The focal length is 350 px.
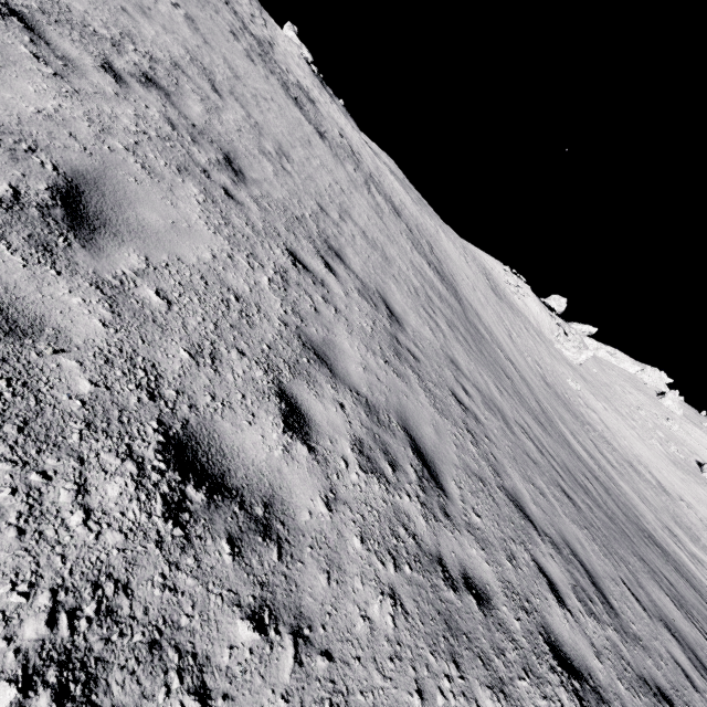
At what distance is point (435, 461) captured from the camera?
4422 millimetres

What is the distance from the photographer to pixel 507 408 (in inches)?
405

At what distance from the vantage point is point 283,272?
4.87m

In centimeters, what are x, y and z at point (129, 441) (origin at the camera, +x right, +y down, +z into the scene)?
(-121, 47, 190)

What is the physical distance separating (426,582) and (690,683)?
22.2 feet

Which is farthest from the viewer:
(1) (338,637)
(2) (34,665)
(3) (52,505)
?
(1) (338,637)

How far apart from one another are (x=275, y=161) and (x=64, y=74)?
498cm

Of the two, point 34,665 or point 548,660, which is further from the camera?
point 548,660

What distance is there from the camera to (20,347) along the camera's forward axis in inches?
71.9

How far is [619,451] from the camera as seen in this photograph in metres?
29.2

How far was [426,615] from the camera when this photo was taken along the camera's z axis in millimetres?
2605

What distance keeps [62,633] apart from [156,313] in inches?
77.4

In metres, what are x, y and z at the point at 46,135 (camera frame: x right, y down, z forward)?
(-2.69, -1.91, 3.10)

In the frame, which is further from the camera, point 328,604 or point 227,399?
point 227,399

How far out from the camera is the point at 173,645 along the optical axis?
1.47 meters

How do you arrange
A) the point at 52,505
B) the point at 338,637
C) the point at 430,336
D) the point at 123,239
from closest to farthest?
1. the point at 52,505
2. the point at 338,637
3. the point at 123,239
4. the point at 430,336

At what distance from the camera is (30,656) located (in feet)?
3.90

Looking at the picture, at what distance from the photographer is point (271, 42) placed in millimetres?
24438

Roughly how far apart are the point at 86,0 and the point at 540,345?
130 feet

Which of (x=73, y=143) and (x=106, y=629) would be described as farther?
(x=73, y=143)

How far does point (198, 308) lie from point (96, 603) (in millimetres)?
2183

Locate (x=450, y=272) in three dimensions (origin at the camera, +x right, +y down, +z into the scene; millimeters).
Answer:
(6071, -5100, 22203)

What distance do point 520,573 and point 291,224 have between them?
6321 mm
